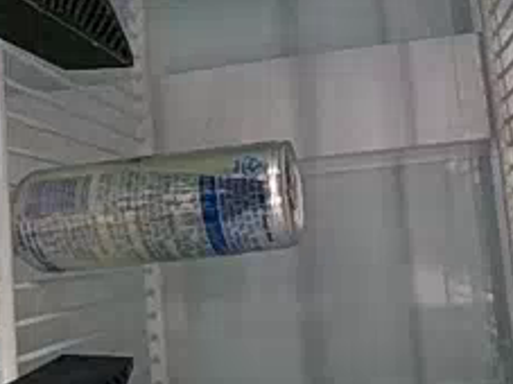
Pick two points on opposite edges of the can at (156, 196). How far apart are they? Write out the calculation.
Real span ≈ 4.8 cm
Opposite edges: (152, 157), (164, 261)
Apparent span = √((164 - 152)² + (261 - 157)²) = 105 px
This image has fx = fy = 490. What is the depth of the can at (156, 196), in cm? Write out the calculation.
Depth = focal length · real span / apparent span = 490 · 4.8 / 105 = 22.4 cm
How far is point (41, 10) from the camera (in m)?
0.124
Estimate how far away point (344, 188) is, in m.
0.395
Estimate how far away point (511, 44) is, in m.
0.344
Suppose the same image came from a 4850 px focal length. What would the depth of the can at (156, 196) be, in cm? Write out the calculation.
Depth = focal length · real span / apparent span = 4850 · 4.8 / 105 = 221.7 cm
